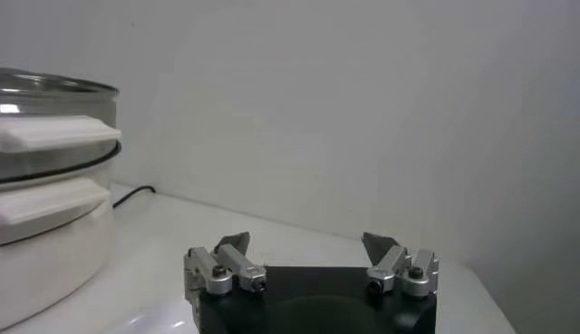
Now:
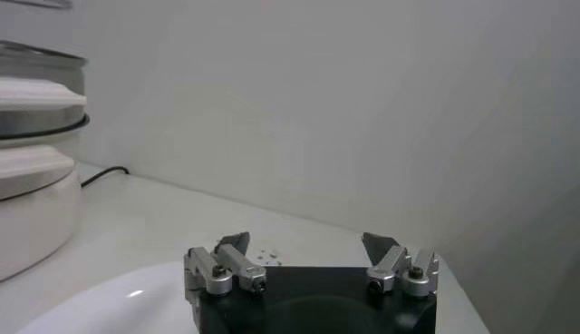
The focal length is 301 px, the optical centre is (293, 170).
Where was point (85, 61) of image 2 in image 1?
[116, 91]
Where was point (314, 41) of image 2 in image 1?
[337, 57]
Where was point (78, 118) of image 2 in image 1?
[111, 146]
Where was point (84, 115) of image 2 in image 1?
[116, 143]
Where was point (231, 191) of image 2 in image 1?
[256, 209]
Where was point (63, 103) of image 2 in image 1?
[99, 138]
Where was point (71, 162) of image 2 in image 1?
[105, 195]
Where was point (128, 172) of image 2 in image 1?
[155, 191]
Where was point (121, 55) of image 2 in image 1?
[148, 78]
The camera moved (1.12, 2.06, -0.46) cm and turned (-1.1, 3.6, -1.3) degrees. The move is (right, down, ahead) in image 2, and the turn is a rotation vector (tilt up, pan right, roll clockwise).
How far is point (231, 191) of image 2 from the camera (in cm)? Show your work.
Match in image 1: (256, 209)
Lens distortion: small
With the camera's turn undone = (256, 209) rotated by (1.1, -3.6, 1.3) degrees = (236, 202)
Disparity in y = 202 - 191 = 11 px
Pixels from centre = 202 - 170 = 32 px
Depth = (focal length · move down - pixels from centre · move ahead) / disparity = (301 · 2.06 - 32 · (-0.46)) / 11 = (620.06 - (-14.72)) / 11 = 634.78 / 11 = 57.7 cm
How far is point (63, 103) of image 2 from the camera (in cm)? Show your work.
Match in image 1: (99, 138)
Lens distortion: small
With the camera's turn undone = (99, 138) rotated by (1.1, -3.6, 1.3) degrees = (71, 126)
Disparity in y = 126 - 103 = 23 px
Pixels from centre = 126 - 170 = -44 px
Depth = (focal length · move down - pixels from centre · move ahead) / disparity = (301 · 2.06 - (-44) · (-0.46)) / 23 = (620.06 - 20.24) / 23 = 599.82 / 23 = 26.1 cm
